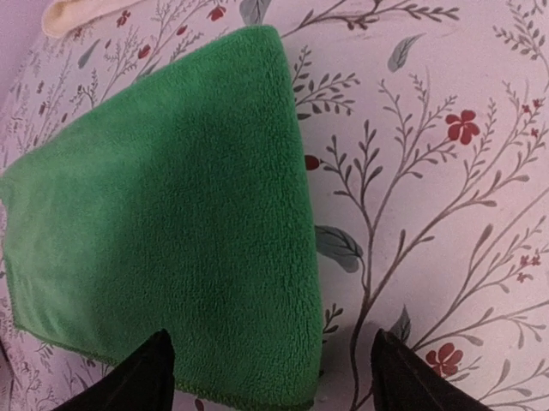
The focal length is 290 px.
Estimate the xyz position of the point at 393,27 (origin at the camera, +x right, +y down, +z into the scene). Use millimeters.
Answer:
(52, -75, 103)

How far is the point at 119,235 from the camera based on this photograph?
0.128 m

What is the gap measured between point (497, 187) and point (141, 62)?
199mm

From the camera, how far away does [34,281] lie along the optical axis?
164 millimetres

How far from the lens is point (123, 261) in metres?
0.126

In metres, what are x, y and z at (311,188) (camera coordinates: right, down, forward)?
(0.015, -0.005, 0.111)

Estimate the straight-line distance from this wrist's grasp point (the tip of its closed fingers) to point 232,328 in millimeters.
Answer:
17

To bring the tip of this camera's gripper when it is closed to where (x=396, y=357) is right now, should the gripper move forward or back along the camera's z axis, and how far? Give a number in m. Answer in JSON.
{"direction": "back", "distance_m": 0.022}

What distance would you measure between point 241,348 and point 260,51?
113 millimetres

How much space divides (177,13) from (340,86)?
4.77 inches

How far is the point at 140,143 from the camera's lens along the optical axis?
127mm

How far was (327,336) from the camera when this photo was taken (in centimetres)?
10.3

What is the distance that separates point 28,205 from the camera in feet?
0.574

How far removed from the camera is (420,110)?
3.83 inches

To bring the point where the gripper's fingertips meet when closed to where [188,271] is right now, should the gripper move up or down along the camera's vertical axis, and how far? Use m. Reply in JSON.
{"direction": "up", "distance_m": 0.024}

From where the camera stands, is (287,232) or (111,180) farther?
(111,180)

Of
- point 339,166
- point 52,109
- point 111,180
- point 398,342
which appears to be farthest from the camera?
point 52,109

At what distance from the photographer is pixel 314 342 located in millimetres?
89

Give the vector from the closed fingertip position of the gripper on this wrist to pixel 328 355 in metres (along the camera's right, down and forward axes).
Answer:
(0.022, 0.008, 0.008)

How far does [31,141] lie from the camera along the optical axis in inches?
8.61

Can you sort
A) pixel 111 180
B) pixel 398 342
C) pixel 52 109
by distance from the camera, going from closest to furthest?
1. pixel 398 342
2. pixel 111 180
3. pixel 52 109

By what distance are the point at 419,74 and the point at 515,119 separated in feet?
0.141

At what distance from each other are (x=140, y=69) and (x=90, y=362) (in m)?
0.200

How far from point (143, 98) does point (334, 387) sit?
15.4 cm

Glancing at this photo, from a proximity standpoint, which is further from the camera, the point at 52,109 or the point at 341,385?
the point at 52,109

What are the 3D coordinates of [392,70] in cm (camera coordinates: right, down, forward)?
(4.8, -5.2, 10.2)

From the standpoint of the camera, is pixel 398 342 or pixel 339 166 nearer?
pixel 398 342
